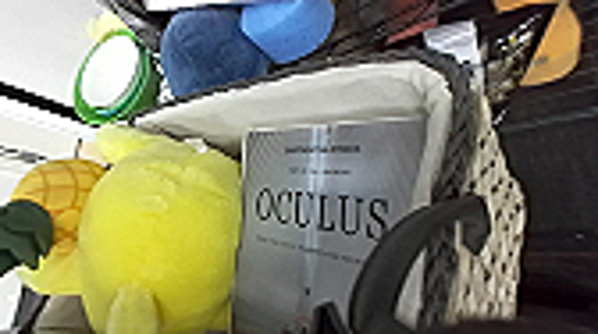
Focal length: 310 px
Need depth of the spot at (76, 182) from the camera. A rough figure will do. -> 282 mm.
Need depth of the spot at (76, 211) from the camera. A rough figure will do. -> 271 mm.
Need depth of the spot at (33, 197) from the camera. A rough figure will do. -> 261 mm.
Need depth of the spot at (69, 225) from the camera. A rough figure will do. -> 264 mm.
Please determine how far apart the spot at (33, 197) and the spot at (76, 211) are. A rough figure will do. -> 34 mm.
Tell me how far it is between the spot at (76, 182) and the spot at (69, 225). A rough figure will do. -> 41 mm.
